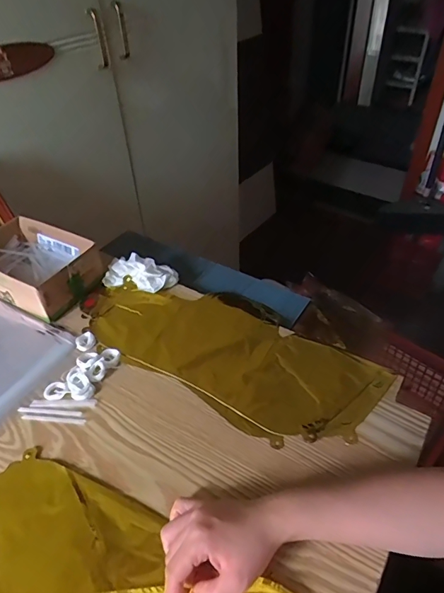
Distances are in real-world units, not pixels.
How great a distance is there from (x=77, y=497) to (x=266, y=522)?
0.656 ft

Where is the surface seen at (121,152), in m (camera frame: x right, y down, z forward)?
(-0.250, -0.360, 1.029)

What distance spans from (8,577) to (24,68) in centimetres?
81.2

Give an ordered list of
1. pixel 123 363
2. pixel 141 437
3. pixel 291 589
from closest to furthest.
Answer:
1. pixel 291 589
2. pixel 141 437
3. pixel 123 363

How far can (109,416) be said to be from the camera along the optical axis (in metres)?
0.500

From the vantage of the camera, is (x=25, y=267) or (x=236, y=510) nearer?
(x=236, y=510)

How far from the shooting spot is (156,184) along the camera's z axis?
1481 mm

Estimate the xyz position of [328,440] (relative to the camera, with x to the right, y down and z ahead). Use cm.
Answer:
(12.1, 16.4, 46.7)

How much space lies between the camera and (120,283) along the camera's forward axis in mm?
683

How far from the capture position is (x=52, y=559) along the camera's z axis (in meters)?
0.386

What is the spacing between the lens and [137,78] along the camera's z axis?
101.2 centimetres

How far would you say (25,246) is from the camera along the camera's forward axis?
0.724 metres

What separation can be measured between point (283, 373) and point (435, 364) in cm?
56.7

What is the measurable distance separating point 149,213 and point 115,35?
73.1cm

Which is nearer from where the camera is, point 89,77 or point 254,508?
point 254,508

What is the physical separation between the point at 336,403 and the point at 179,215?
3.935 feet

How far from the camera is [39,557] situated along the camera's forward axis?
1.272 feet

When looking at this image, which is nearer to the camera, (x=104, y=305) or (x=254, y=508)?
(x=254, y=508)

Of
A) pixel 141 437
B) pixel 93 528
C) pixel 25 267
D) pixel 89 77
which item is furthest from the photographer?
pixel 89 77

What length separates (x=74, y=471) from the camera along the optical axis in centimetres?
44.5

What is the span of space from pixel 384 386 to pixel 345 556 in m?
0.208

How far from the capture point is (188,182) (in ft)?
4.798

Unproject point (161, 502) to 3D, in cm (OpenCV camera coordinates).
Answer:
(-6.2, 21.1, 42.3)
